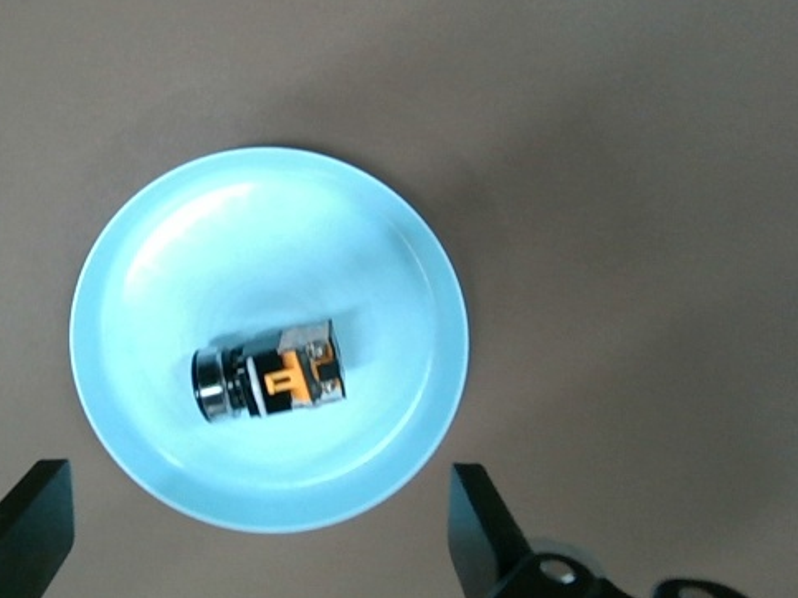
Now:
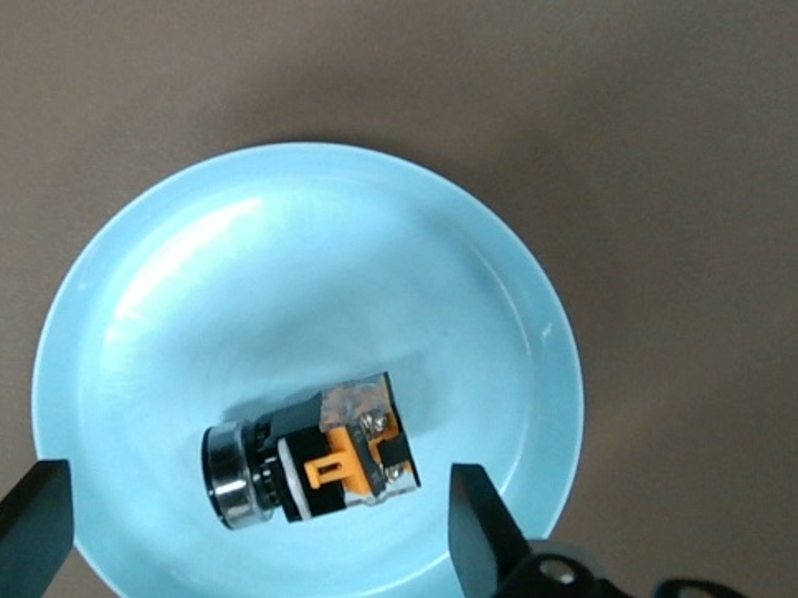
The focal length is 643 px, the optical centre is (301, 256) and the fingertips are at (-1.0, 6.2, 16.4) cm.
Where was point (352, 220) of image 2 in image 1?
[315, 207]
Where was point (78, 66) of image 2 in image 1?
[119, 77]
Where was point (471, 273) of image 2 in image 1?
[399, 255]
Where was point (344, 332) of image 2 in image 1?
[302, 288]
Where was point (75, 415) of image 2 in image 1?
[99, 338]
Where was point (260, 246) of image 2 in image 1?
[244, 220]
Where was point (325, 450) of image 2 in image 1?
[280, 367]
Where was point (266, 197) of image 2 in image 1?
[252, 185]
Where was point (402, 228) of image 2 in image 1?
[351, 217]
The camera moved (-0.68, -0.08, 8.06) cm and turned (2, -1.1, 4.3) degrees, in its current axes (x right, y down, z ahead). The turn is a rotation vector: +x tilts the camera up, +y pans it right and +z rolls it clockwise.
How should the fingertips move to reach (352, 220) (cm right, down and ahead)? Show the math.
Match in image 1: (315, 207)
Lens distortion: small
Corrected for the turn = (315, 207) rotated by (-2, 1.1, -4.3) degrees = (324, 228)
Shift in x = 324 - 352 = -28 px
Pixels from centre = 324 - 301 = 23 px
Depth = (focal length * move right - pixels from centre * move ahead) / shift = (643 * (-0.68) - 23 * 8.06) / (-28) = (-437.24 - 185.38) / (-28) = -622.62 / (-28) = 22.2 cm
Right of the camera = (x - centre x) * depth / focal length = (352 - 301) * 22.2 / 643 = 1.8 cm
Down from the camera = (y - centre y) * depth / focal length = (220 - 256) * 22.2 / 643 = -1.2 cm
From the fingertips = (right, down, depth) - fingertips = (1.8, -1.2, 22.2) - (-1.0, 6.2, 16.4) = (2.8, -7.4, 5.8) cm
Is that point where the fingertips would close? no
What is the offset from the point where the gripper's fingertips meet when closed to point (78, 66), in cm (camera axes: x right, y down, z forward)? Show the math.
Match in image 1: (119, 77)
Lens distortion: small
Corrected for the turn = (119, 77) rotated by (-2, 1.1, -4.3) degrees = (122, 115)
Shift in y = 115 - 66 = 49 px
Pixels from centre = 115 - 256 = -141 px
Depth = (focal length * move down - pixels from centre * move ahead) / shift = (643 * (-0.08) - (-141) * 8.06) / 49 = (-51.44 - (-1136.46)) / 49 = 1085.02 / 49 = 22.1 cm
Right of the camera = (x - centre x) * depth / focal length = (78 - 301) * 22.1 / 643 = -7.7 cm
Down from the camera = (y - centre y) * depth / focal length = (66 - 256) * 22.1 / 643 = -6.5 cm
From the fingertips = (right, down, depth) - fingertips = (-7.7, -6.5, 22.1) - (-1.0, 6.2, 16.4) = (-6.7, -12.7, 5.7) cm
Is that point where the fingertips would close? no
